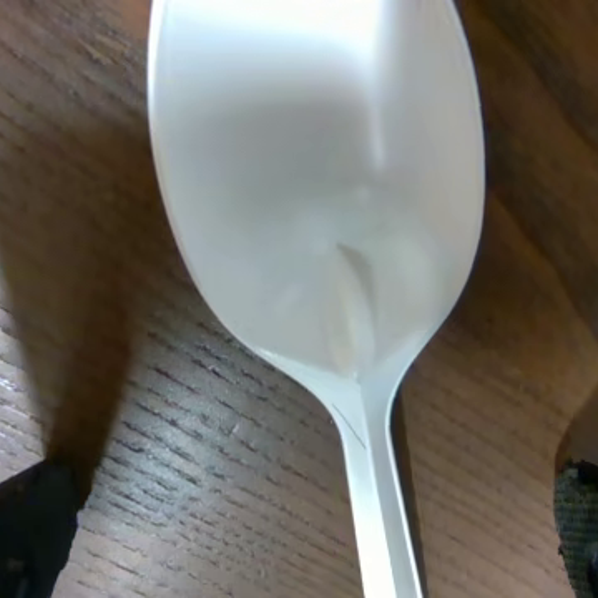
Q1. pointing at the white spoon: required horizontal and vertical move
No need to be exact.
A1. Right 2 millimetres, then up 66 millimetres.

